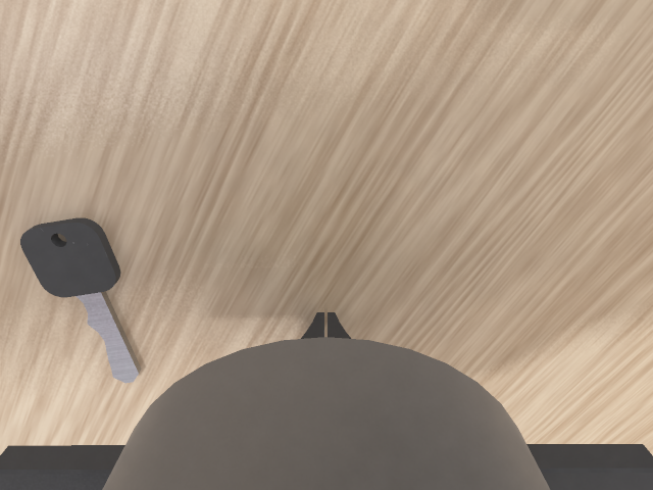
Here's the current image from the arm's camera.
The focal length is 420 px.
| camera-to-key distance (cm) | 11.6 |
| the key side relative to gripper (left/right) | left |
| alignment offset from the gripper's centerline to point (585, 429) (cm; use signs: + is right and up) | +9.4, -4.9 |
